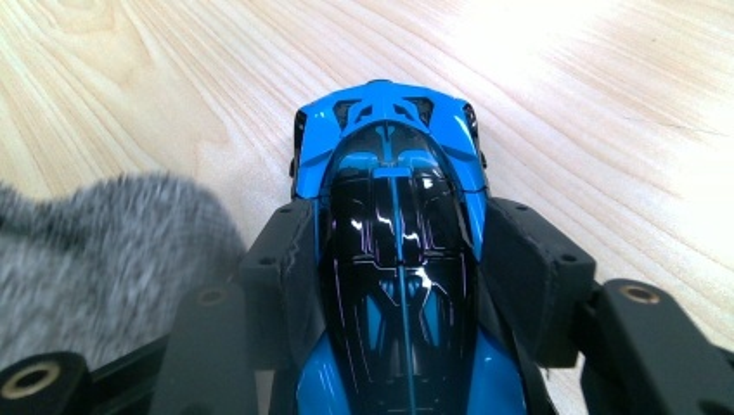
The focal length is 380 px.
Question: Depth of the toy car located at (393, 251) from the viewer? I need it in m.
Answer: Approx. 0.085 meters.

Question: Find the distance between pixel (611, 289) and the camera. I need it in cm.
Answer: Approx. 6.4 centimeters.

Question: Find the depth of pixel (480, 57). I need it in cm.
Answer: Approx. 18.5 centimeters.

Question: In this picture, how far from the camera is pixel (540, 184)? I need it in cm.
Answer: Approx. 14.6 centimeters.

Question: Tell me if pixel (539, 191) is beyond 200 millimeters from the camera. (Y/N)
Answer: N.

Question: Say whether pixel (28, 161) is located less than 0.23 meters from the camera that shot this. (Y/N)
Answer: Y.

